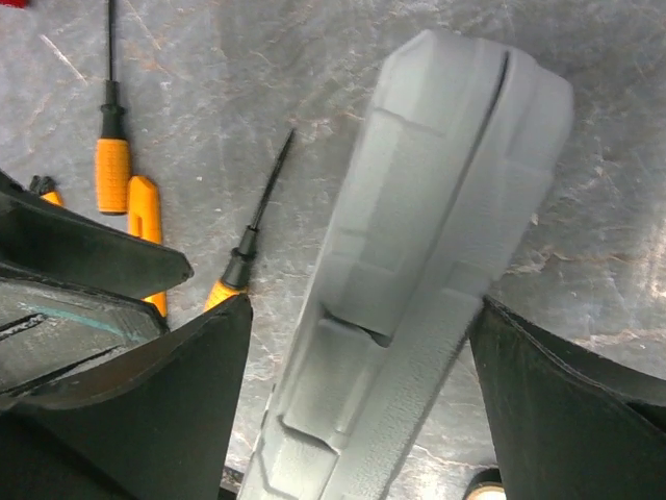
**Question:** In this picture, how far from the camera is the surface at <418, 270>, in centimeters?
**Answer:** 12.7

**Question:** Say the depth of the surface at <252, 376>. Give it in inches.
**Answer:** 12.5

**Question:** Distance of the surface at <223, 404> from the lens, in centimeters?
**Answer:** 12.0

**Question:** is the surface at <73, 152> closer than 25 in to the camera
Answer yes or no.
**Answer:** Yes

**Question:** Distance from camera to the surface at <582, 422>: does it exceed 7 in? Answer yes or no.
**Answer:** No

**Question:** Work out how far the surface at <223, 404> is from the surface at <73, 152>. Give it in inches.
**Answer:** 13.6

